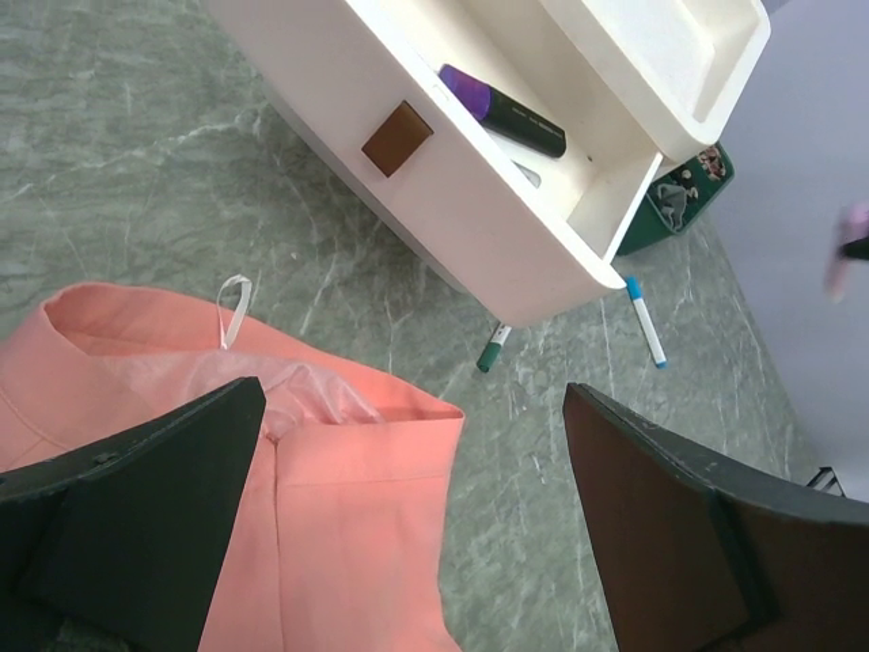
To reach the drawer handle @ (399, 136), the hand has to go left.
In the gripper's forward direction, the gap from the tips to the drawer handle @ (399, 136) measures 155mm.
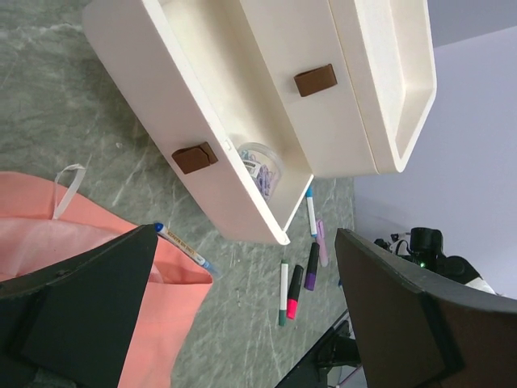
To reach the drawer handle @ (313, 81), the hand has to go right.
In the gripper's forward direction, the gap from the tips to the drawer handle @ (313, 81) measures 190mm.
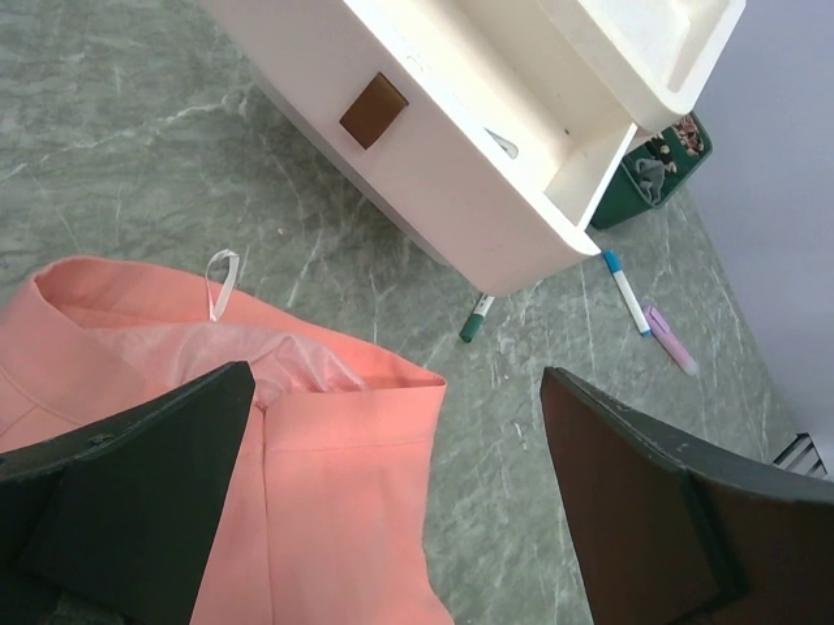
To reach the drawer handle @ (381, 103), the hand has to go left.
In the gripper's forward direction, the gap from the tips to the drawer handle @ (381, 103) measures 158mm.
